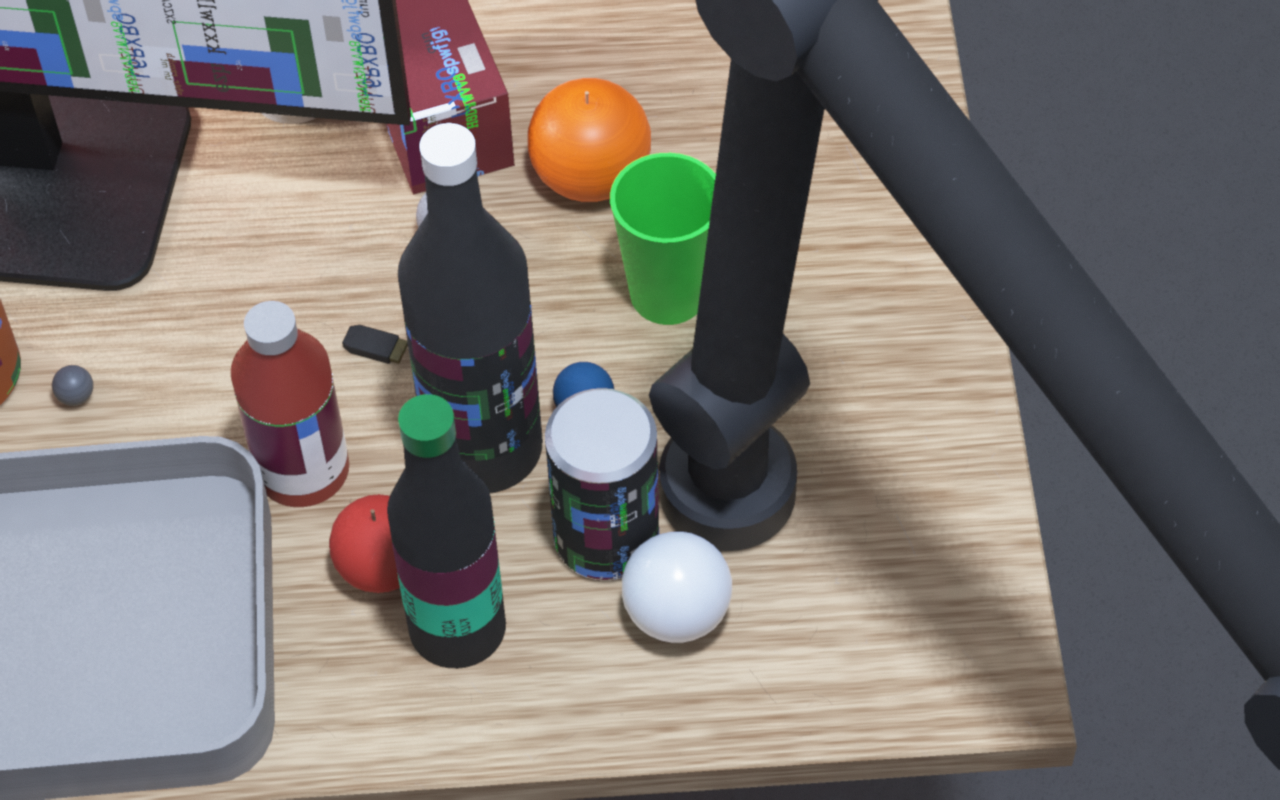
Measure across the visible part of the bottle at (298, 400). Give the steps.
Physical size ≈ 5.9 cm
Endpoints: (240, 414), (335, 392)
Size in the image = √((335 − 240)² + (414 − 392)²) = 98 px
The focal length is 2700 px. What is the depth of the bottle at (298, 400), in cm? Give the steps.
Depth = focal length × physical size / size in the image = 2700 × 5.9 / 98 = 162.6 cm
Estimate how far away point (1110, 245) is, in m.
2.983
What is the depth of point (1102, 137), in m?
3.068
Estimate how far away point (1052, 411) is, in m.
2.862
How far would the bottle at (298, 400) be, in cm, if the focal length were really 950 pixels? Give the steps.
Depth = focal length × physical size / size in the image = 950 × 5.9 / 98 = 57.2 cm
